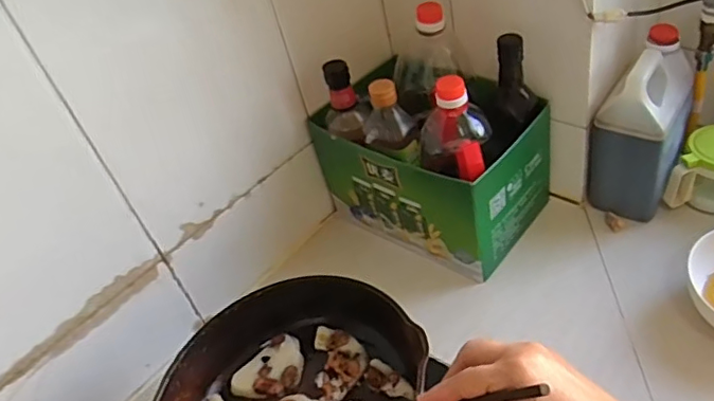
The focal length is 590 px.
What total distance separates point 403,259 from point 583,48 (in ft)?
1.19

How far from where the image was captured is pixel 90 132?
0.61 metres

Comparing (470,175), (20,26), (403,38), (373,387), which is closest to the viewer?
(20,26)

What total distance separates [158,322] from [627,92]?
0.61 meters

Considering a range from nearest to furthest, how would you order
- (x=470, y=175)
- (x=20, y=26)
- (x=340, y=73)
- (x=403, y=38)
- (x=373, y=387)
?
(x=20, y=26)
(x=373, y=387)
(x=470, y=175)
(x=340, y=73)
(x=403, y=38)

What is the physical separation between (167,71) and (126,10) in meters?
0.07

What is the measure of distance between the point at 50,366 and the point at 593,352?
56.9 centimetres

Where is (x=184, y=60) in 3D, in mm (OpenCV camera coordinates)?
(-174, -147, 655)

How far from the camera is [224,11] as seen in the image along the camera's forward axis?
0.66 meters

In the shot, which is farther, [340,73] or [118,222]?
[340,73]

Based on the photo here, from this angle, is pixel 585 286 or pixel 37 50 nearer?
pixel 37 50

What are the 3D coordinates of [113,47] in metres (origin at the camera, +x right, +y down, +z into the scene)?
(-0.222, -0.145, 0.600)

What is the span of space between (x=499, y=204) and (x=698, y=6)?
36.9 cm

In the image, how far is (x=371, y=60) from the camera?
0.90 meters

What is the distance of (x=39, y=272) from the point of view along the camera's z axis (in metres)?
0.63

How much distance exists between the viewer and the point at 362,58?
2.955 ft

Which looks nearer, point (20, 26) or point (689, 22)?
point (20, 26)

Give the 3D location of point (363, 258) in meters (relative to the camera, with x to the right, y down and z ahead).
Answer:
(0.014, 0.079, 0.821)

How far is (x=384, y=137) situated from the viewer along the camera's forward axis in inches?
28.19

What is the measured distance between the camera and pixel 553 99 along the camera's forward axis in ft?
2.38

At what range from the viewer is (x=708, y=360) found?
1.999ft

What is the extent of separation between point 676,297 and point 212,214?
56.3cm

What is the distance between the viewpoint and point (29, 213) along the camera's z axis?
60.5 cm
